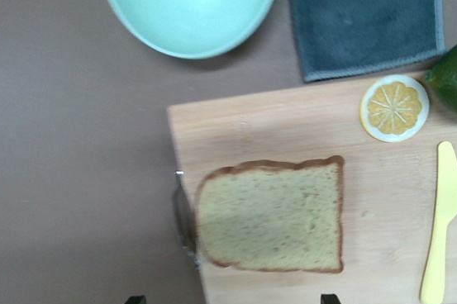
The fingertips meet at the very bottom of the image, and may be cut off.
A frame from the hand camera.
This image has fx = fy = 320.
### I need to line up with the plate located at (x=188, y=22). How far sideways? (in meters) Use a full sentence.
Centering the tool tip on the plate located at (x=188, y=22) calls for a sideways translation of 0.046 meters to the left.

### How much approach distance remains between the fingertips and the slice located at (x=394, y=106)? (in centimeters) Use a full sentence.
In the pointing direction, the distance still to close between the jaws and the slice located at (x=394, y=106) is 12.8 centimeters.

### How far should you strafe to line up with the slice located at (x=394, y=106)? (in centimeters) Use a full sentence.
The side offset from the fingertips to the slice located at (x=394, y=106) works out to 13.4 centimeters to the right.

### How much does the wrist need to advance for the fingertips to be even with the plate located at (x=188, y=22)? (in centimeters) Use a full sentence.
The axial distance from the jaws to the plate located at (x=188, y=22) is 13.8 centimeters.

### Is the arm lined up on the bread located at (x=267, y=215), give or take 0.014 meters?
no

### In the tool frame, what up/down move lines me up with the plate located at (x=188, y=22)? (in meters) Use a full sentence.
The up/down move of the end effector in its own frame that lines it up with the plate located at (x=188, y=22) is 0.188 meters up.

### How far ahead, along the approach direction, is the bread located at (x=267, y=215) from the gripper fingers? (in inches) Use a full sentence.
In the pointing direction, the distance still to close between the jaws and the bread located at (x=267, y=215) is 5.9 inches.

